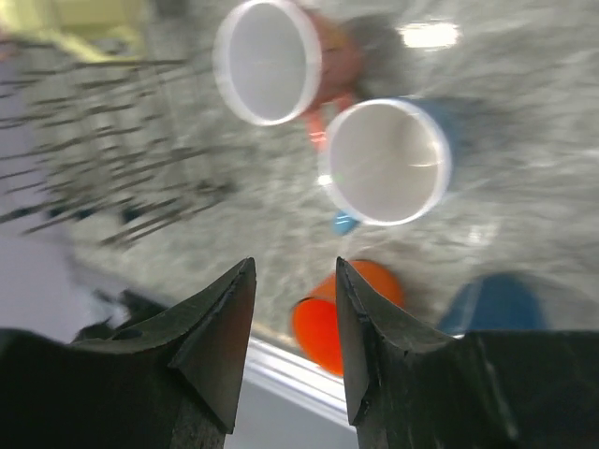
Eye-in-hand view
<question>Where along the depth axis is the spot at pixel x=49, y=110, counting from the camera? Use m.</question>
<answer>approx. 0.61 m</answer>
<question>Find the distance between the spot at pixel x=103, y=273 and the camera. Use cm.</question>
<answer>approx. 72 cm</answer>
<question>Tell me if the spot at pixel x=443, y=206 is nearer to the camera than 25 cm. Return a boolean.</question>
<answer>false</answer>
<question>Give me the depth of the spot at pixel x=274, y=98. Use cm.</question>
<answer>approx. 27 cm</answer>
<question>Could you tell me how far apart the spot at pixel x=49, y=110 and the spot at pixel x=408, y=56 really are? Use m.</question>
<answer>approx. 0.61 m</answer>
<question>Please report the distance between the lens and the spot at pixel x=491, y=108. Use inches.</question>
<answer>approx. 11 in</answer>
